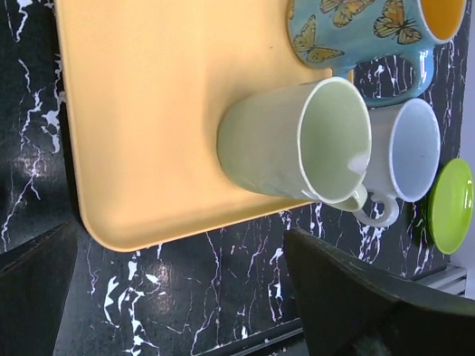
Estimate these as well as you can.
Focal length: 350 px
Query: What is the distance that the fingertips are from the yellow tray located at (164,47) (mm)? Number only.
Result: 170
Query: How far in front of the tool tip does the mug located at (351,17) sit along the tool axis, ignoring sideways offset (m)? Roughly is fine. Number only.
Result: 0.20
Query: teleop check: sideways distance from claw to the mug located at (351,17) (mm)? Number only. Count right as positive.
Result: 132
